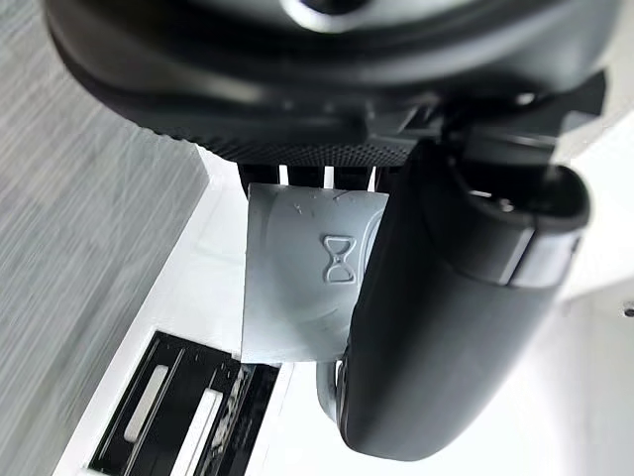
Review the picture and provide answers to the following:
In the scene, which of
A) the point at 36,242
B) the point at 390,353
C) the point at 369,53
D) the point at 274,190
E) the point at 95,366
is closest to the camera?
the point at 369,53

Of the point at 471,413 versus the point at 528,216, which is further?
the point at 471,413

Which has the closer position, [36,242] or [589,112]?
[589,112]

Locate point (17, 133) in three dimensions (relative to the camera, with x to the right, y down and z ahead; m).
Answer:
(-0.732, -0.277, 0.675)

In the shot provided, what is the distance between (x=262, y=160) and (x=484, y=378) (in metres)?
0.07

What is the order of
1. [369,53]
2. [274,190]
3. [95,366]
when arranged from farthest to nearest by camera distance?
[95,366]
[274,190]
[369,53]

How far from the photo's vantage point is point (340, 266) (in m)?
0.10

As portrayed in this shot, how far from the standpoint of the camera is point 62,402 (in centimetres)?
104.5

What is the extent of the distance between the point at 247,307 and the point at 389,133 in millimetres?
81

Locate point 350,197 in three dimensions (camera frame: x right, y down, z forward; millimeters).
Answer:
(7, -20, 106)

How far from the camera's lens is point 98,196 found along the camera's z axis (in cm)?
94.8

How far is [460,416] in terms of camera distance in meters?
0.06

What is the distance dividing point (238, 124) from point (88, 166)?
1118 millimetres

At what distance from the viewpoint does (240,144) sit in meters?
0.06

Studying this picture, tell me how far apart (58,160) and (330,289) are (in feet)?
3.41

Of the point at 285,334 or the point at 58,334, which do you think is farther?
the point at 58,334

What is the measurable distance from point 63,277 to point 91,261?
10.0 centimetres

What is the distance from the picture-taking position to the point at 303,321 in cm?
10.7

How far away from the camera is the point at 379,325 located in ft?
0.20

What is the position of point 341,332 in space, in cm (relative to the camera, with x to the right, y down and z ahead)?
(0.4, 2.9, 10.8)

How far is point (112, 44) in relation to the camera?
4.2cm

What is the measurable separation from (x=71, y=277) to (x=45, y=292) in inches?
3.45

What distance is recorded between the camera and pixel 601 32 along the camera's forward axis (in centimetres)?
3.7
